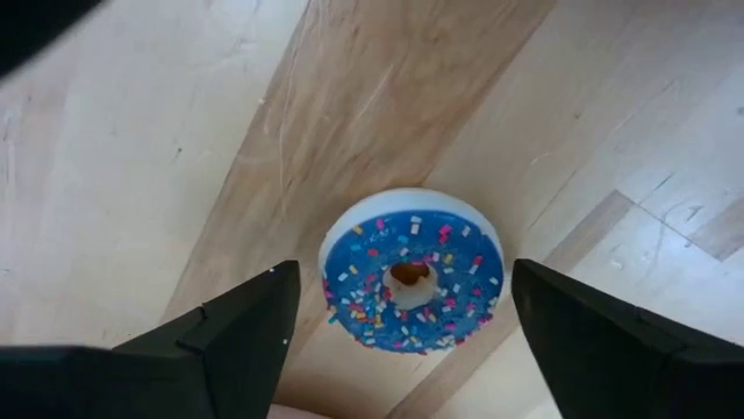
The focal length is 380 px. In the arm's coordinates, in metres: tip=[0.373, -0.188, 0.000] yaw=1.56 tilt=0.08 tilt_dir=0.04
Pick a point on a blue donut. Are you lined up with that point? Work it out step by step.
Blue donut: at (433, 238)
Going straight down, the gripper lands at: (409, 279)
Gap right in the image ≈ 0.004 m
Gap up in the image ≈ 0.020 m
Image right, in the arm's axes = (cos(yaw), sin(yaw)) = (cos(1.56), sin(1.56)) = (0.011, 1.000)
Image up, in the arm's axes = (-sin(yaw), cos(yaw)) = (-1.000, 0.011)
Move = gap right · image right + gap up · image up = 0.004 · (0.011, 1.000) + 0.020 · (-1.000, 0.011) = (-0.020, 0.004) m
Goal = tip + move = (0.373, -0.188) + (-0.020, 0.004) = (0.353, -0.184) m
Distance to move = √((-0.020)² + 0.004²) = 0.02040 m
Lined up (within 0.02 m)? 0.02040 ≥ 0.02, so no
